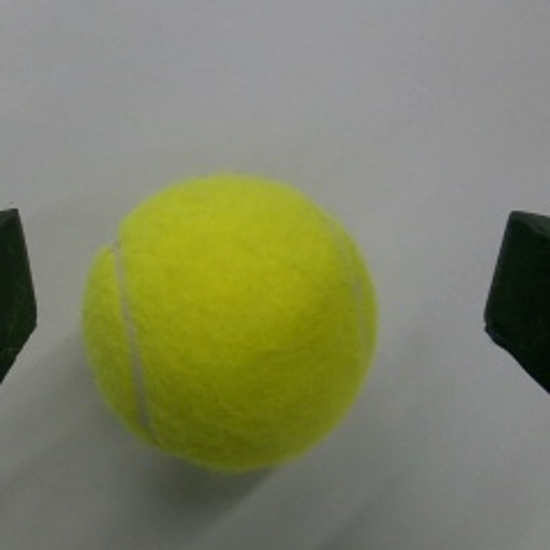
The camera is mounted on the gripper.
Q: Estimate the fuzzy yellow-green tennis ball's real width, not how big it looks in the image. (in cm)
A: about 5.7 centimetres
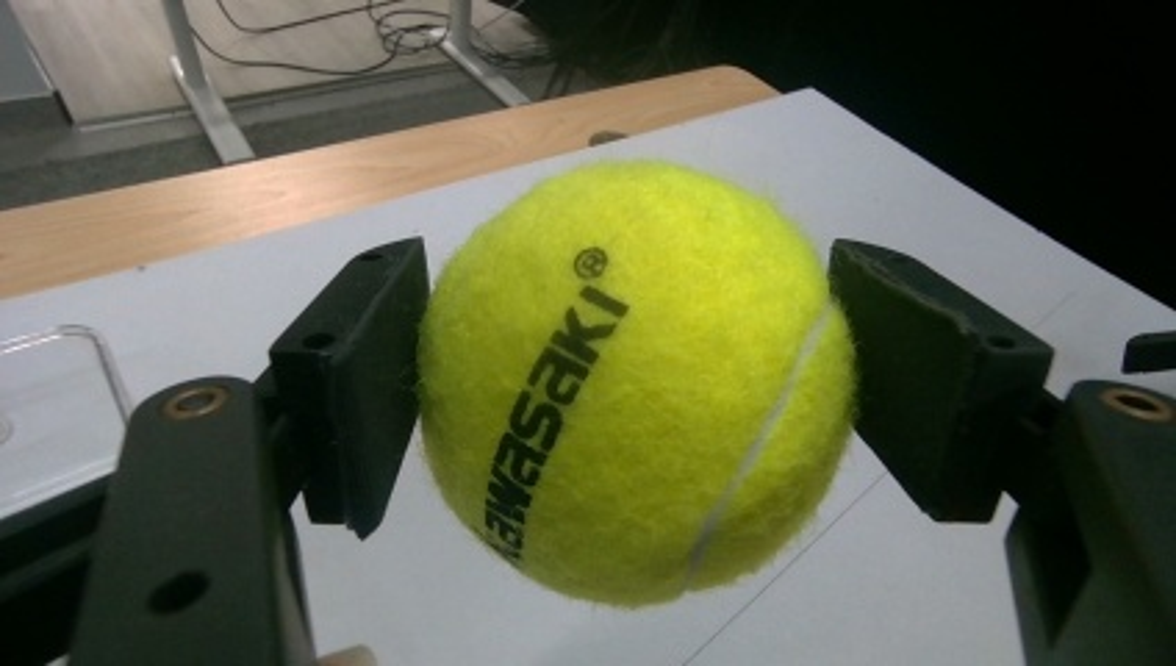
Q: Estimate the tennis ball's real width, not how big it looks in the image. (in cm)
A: about 5.3 centimetres
